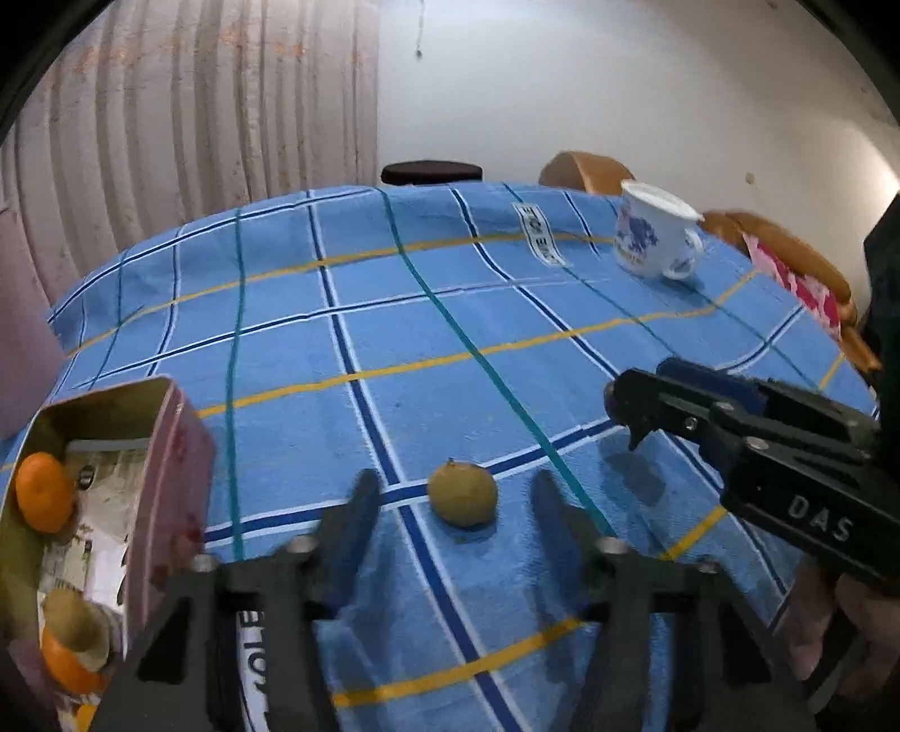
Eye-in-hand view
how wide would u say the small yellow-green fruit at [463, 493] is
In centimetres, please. My estimate is 2.8 centimetres.
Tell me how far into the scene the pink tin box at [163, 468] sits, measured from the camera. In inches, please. Depth: 3.9 inches.
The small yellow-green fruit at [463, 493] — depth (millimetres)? It's 125 millimetres away.
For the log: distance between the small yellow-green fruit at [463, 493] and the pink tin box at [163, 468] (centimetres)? Estimated: 12.3 centimetres.
